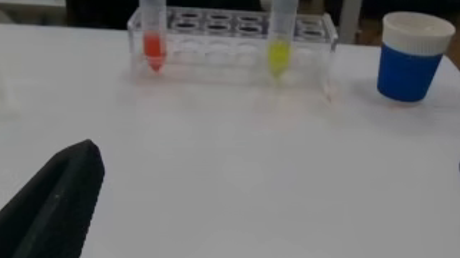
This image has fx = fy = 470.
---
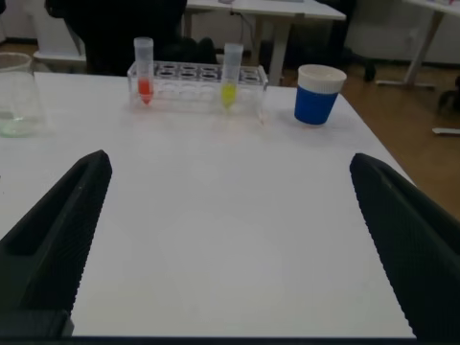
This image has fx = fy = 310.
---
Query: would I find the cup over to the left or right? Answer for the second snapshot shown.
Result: right
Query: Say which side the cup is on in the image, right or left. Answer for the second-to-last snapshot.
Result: right
